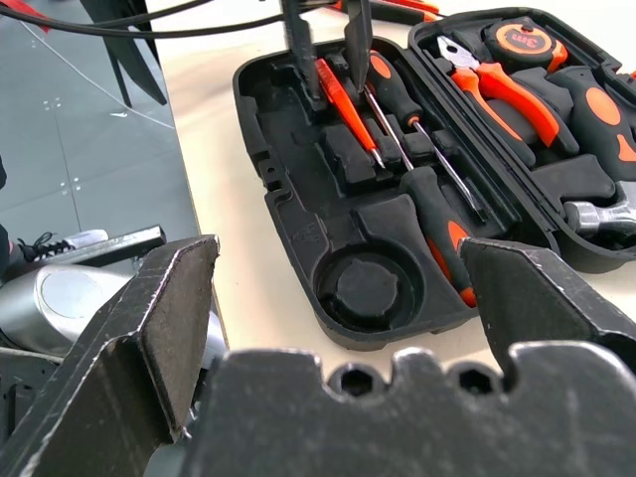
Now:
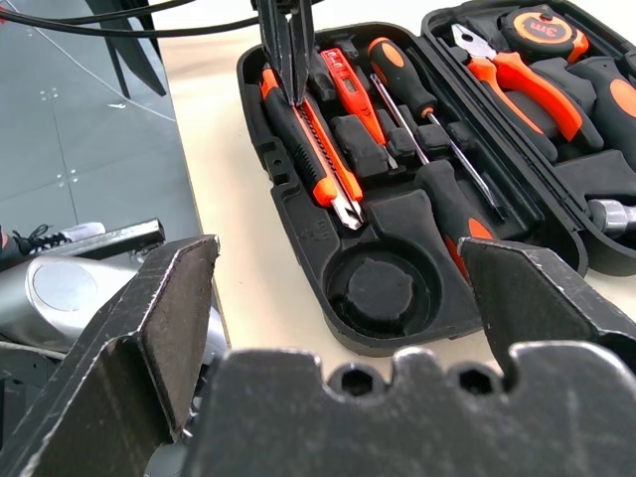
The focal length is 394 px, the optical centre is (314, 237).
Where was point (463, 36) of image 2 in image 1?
[448, 47]
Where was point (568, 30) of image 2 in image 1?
[548, 41]
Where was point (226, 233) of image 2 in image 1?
[223, 236]
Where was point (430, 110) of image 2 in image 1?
[416, 119]
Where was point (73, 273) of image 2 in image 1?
[79, 282]
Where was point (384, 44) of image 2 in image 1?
[372, 56]
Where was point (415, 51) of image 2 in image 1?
[402, 62]
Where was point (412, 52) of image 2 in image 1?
[400, 63]
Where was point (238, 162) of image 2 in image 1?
[234, 170]
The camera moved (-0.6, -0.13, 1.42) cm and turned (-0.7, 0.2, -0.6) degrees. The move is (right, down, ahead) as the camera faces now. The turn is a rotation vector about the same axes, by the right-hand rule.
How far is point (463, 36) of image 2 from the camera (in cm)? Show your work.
Same point in image 1: (448, 47)
Lens distortion: small
Corrected for the turn = (448, 47) rotated by (0.7, -0.2, 0.6) degrees = (449, 43)
Shift in x = 449 − 463 = -14 px
Pixels from centre = 449 − 314 = 135 px
Depth = (focal length × move right − pixels from centre × move ahead) / shift = (394 × (-0.6) − 135 × 1.42) / (-14) = (-236.4 − 191.7) / (-14) = -428.1 / (-14) = 30.6 cm
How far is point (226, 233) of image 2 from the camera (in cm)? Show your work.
Same point in image 1: (223, 236)
Lens distortion: small
Corrected for the turn = (223, 236) rotated by (0.7, -0.2, 0.6) degrees = (222, 230)
Shift in x = 222 − 226 = -4 px, too small to triangulate
Depth ≈ 23.9 cm
